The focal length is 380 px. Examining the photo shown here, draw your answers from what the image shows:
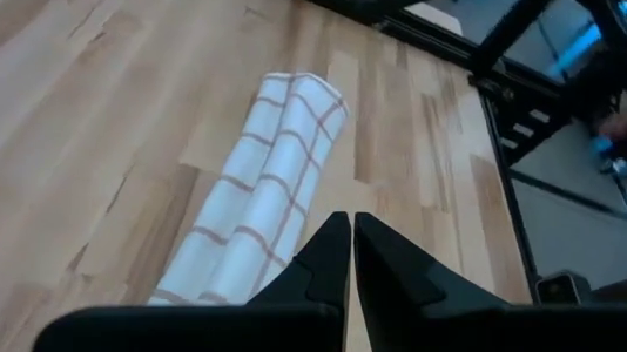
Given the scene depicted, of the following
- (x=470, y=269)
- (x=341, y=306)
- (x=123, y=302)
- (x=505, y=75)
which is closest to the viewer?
(x=341, y=306)

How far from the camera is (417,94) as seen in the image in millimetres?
606

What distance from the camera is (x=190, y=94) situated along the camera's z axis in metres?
0.44

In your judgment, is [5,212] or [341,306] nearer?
[341,306]

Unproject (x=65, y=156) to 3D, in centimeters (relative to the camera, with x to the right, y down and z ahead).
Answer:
(-22.3, -1.7, 34.2)

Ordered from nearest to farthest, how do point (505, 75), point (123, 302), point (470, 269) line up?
point (123, 302), point (470, 269), point (505, 75)

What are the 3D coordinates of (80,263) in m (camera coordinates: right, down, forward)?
(-0.179, 0.067, 0.294)

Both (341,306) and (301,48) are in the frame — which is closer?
(341,306)

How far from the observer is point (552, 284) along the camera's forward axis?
1.380ft

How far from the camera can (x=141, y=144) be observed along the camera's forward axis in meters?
0.38

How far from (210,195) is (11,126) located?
0.19 metres

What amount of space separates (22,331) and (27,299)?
0.02m

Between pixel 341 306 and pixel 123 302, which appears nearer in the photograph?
pixel 341 306

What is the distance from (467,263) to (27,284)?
41.1 cm

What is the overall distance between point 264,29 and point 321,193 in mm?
292

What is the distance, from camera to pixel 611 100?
2.180 feet

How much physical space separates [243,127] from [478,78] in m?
0.49

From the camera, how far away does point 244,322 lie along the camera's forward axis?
0.04 m

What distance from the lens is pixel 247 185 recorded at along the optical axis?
382mm

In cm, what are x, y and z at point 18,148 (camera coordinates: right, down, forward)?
(-25.7, -2.4, 33.1)

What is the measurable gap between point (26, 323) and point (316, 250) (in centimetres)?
28.0

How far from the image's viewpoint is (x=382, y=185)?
45.6cm

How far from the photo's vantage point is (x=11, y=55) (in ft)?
1.26
